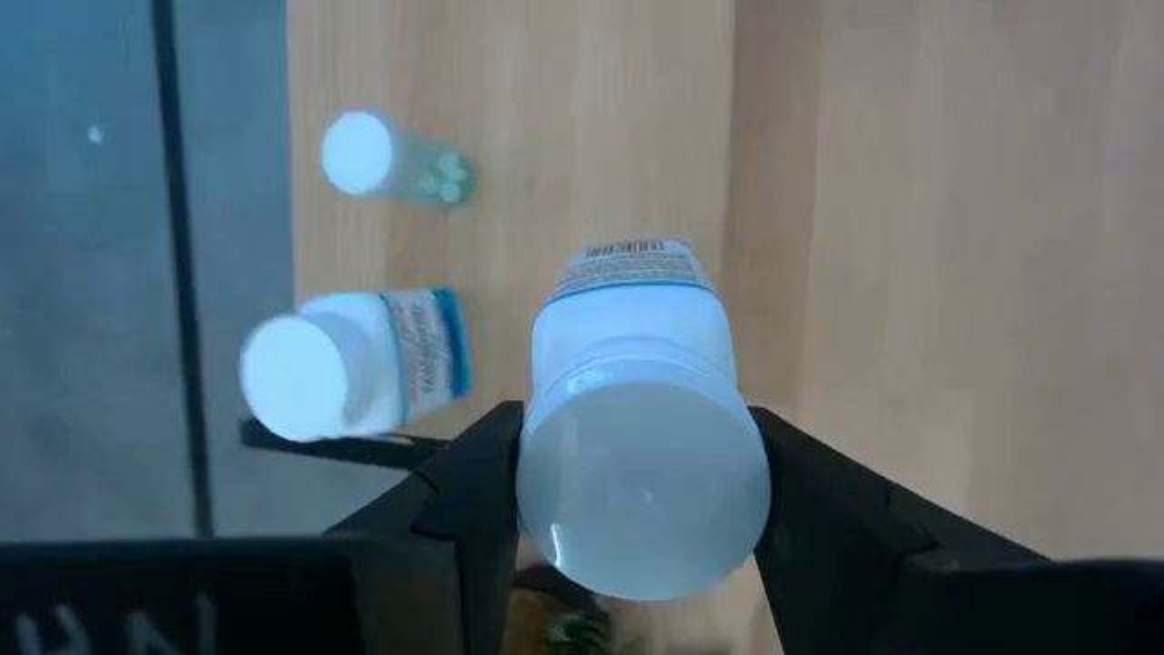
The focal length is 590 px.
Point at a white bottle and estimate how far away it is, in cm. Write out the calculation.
Pixel: (635, 437)
Endpoints: (526, 420), (752, 420)
Size in pixels = 752 - 526 = 226 px
Real size ≈ 3.3 cm
Distance = focal length · real size / size in pixels = 590 · 3.3 / 226 = 8.6 cm
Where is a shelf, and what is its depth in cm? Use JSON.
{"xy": [544, 217], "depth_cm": 23.7}
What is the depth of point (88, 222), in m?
1.722
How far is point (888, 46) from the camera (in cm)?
32.4
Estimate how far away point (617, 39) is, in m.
0.221
